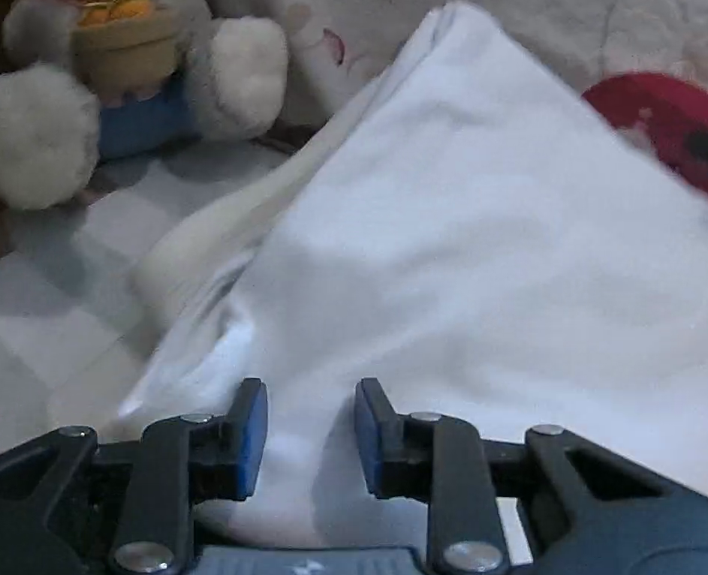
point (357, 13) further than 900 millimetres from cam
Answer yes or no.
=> No.
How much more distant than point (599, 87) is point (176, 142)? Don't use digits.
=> One hundred twenty-six millimetres.
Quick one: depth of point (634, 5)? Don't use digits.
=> Four hundred fourteen millimetres.
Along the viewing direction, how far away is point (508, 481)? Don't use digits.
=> Ninety-six millimetres.
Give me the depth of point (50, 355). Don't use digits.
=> Three hundred fifty-nine millimetres.
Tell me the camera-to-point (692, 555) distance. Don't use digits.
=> Fifty-seven millimetres.
